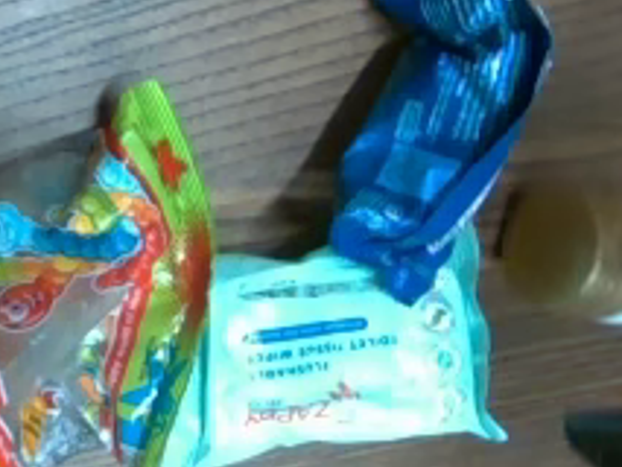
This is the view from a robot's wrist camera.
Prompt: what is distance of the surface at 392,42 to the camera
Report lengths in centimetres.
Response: Approx. 37.1 centimetres.

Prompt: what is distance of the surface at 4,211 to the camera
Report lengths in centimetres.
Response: Approx. 28.8 centimetres.

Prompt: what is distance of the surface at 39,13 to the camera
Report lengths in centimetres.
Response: Approx. 31.2 centimetres.

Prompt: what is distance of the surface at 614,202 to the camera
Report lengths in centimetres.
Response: Approx. 38.3 centimetres.

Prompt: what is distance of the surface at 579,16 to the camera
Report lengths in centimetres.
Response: Approx. 40.3 centimetres.

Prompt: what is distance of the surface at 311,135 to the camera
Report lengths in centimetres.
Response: Approx. 36.4 centimetres.

